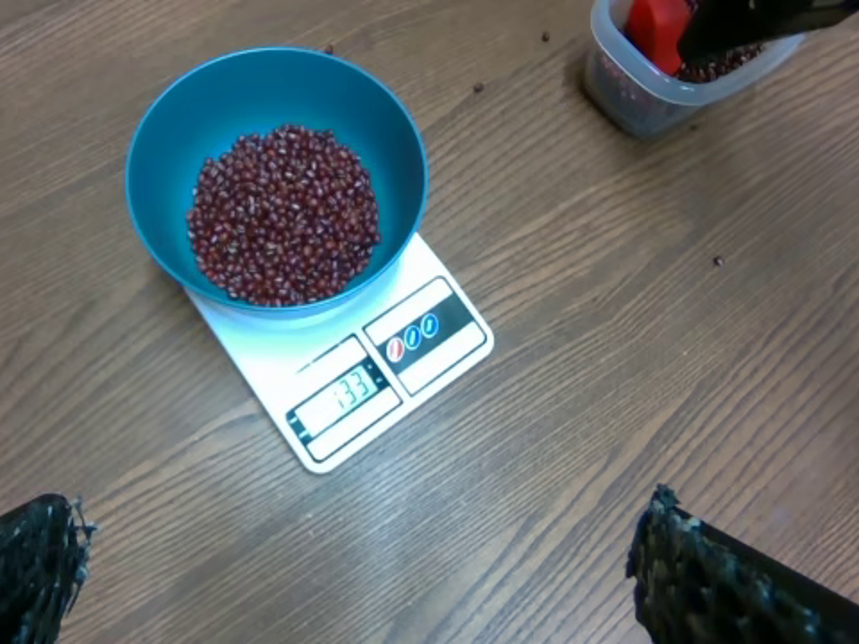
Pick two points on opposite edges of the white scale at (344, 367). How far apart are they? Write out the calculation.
True size ≈ 15.1 cm
Opposite edges: (253, 388), (441, 263)
Apparent size = √((441 − 253)² + (388 − 263)²) = 226 px
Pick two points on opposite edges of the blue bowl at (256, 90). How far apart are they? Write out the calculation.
True size ≈ 16.5 cm
Opposite edges: (177, 80), (376, 278)
Apparent size = √((376 − 177)² + (278 − 80)²) = 281 px
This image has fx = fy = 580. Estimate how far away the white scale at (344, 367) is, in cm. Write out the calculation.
Distance = focal length × true size / apparent size = 580 × 15.1 / 226 = 38.8 cm
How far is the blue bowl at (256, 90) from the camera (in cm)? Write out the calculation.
Distance = focal length × true size / apparent size = 580 × 16.5 / 281 = 34.1 cm
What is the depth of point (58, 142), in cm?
43.5
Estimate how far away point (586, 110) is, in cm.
47.4
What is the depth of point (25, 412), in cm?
37.3
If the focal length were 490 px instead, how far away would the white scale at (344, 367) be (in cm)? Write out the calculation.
Distance = focal length × true size / apparent size = 490 × 15.1 / 226 = 32.7 cm
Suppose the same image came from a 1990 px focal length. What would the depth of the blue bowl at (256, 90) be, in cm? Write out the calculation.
Distance = focal length × true size / apparent size = 1990 × 16.5 / 281 = 116.9 cm
